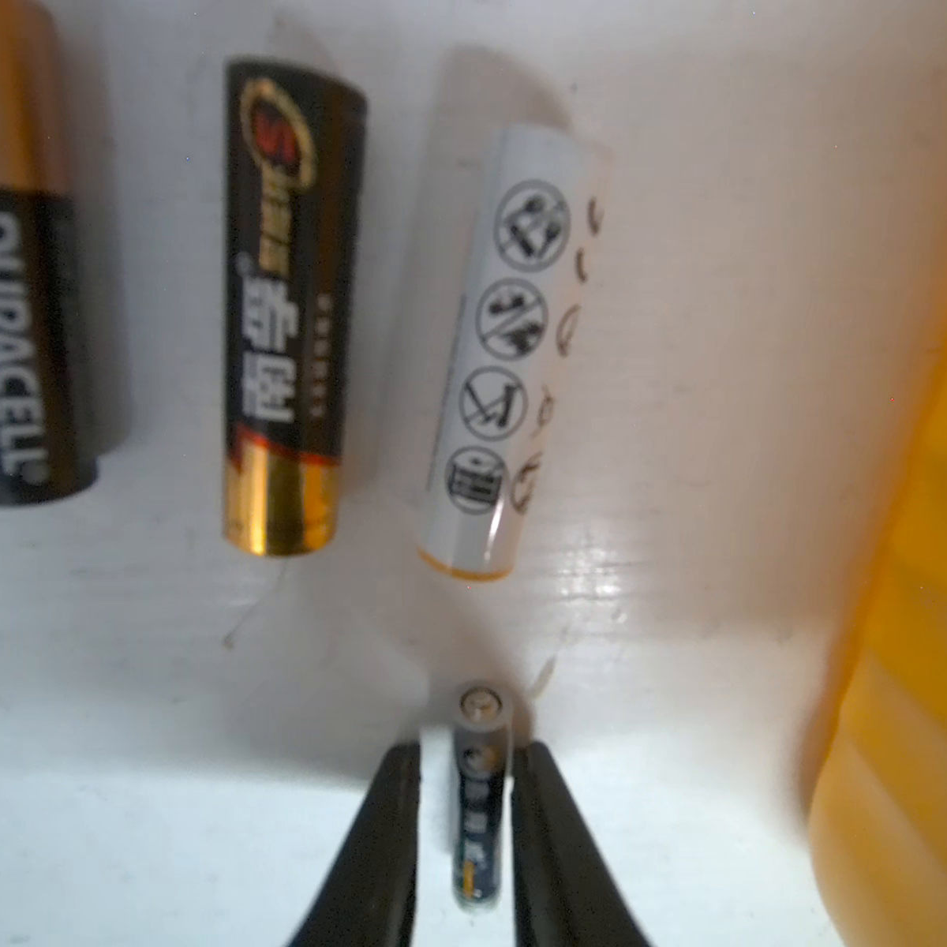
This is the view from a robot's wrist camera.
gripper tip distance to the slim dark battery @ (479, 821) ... 9 millimetres
